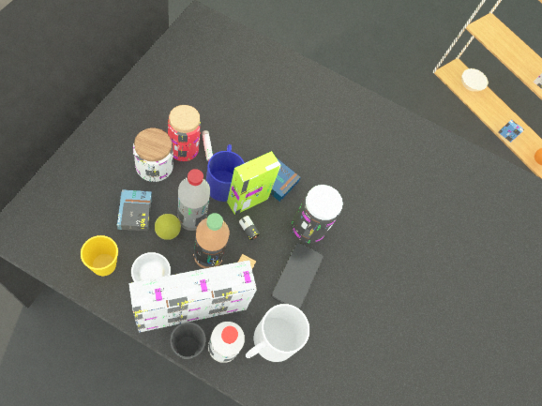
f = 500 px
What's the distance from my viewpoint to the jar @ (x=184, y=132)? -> 1.085 m
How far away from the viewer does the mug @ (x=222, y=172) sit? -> 1.198 m
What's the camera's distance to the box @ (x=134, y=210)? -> 1.094 m
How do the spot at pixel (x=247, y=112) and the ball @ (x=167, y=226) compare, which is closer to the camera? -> the ball @ (x=167, y=226)
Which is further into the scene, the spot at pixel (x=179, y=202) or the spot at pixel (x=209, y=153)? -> the spot at pixel (x=209, y=153)
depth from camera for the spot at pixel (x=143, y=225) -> 1.083 m
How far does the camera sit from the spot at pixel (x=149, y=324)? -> 0.973 m
